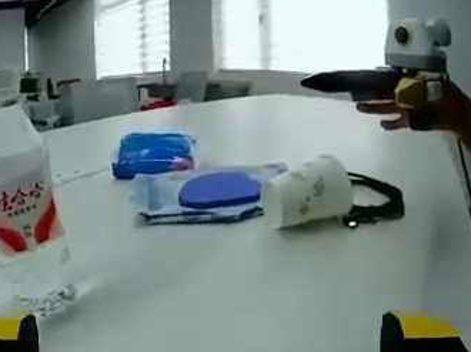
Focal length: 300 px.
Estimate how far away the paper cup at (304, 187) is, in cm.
31.1
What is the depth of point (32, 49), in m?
5.463
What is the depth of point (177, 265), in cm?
25.8
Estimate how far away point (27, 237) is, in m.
0.159
